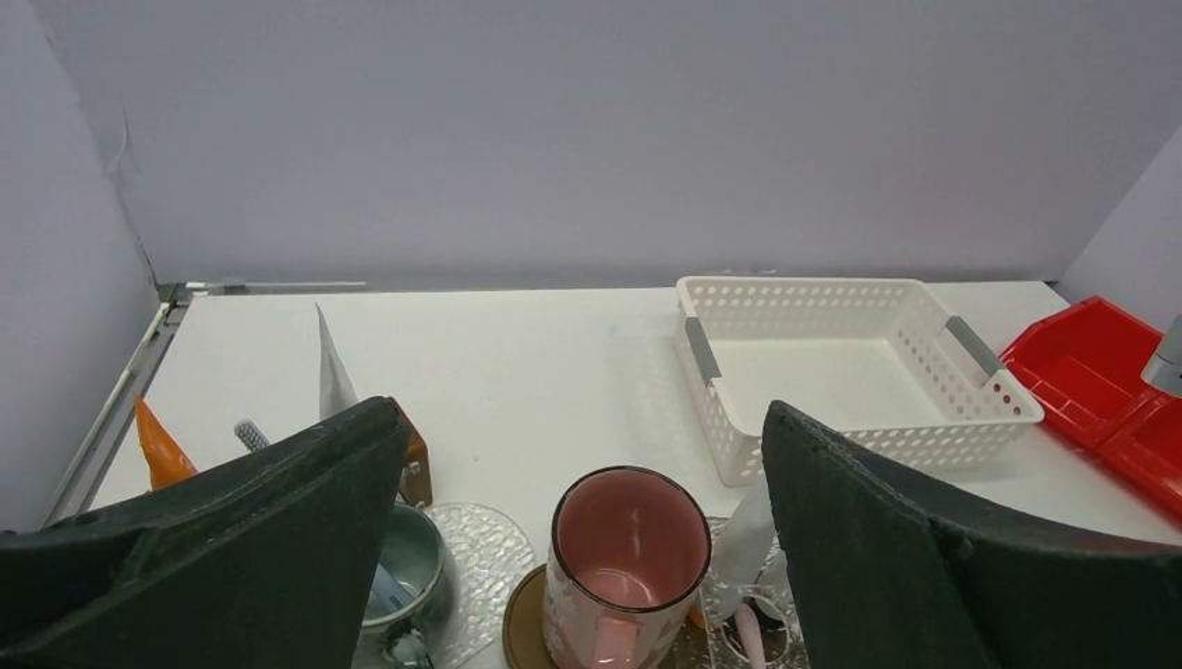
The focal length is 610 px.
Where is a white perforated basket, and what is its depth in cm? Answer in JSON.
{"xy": [850, 347], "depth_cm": 69.6}
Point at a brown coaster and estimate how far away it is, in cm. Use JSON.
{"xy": [523, 641], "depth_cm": 38.7}
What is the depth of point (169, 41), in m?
0.499
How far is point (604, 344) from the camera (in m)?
0.653
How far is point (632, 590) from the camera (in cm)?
41.4
